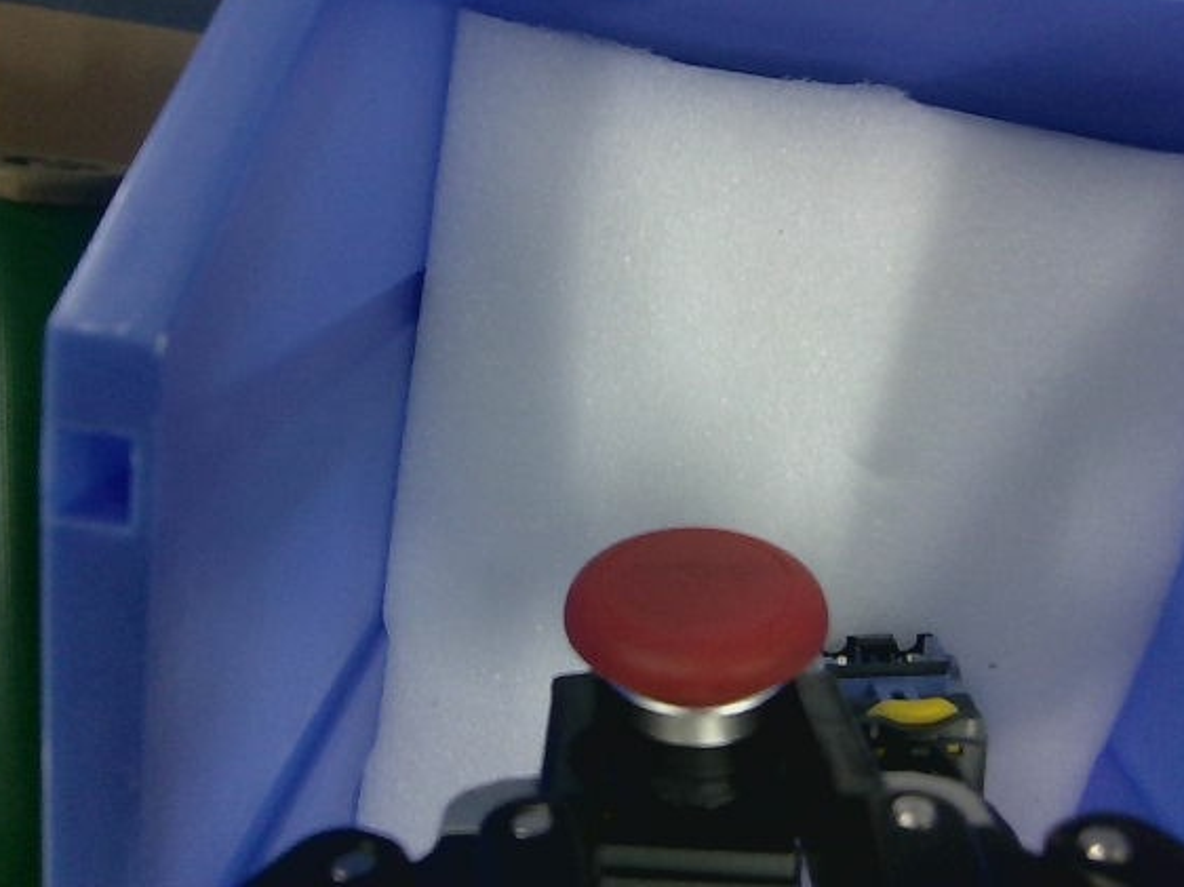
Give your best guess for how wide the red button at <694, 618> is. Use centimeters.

4.1cm

